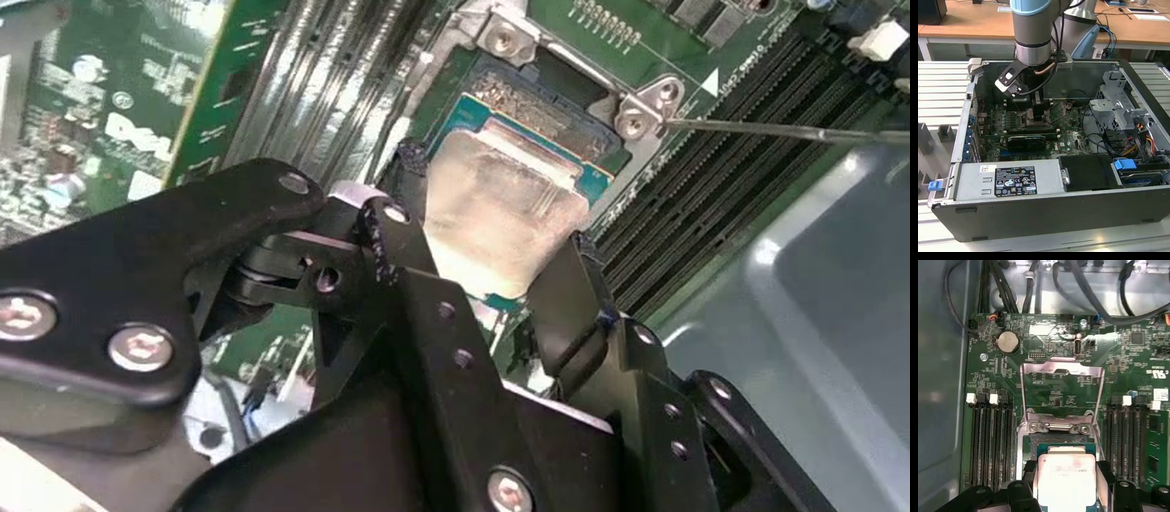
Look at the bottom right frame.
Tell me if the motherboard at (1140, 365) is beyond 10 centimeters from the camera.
Yes

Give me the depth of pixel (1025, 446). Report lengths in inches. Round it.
I'd say 8 inches.

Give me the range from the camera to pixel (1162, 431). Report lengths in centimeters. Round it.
It's roughly 16 centimeters from the lens.

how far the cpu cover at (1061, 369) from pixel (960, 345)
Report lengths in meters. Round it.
Estimated: 0.10 meters.

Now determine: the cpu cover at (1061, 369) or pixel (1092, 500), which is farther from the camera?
The cpu cover at (1061, 369) is the more distant one.

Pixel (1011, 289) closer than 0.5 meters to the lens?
Yes

